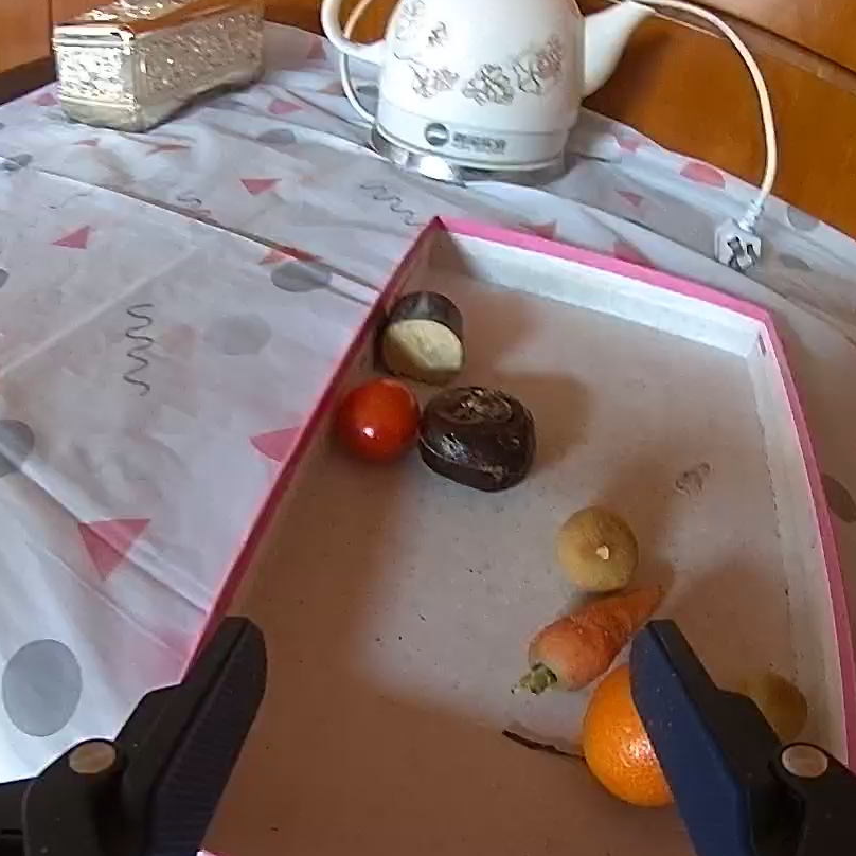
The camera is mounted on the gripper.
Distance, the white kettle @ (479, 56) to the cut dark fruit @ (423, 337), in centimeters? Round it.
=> Approx. 24 cm.
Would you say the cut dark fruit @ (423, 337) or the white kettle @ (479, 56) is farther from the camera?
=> The white kettle.
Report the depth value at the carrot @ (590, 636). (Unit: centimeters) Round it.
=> Approx. 18 cm.
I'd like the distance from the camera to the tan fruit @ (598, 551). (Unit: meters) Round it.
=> Approx. 0.20 m.
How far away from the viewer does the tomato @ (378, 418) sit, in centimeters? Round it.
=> Approx. 22 cm.
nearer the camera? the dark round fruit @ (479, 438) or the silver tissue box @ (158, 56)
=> The dark round fruit.
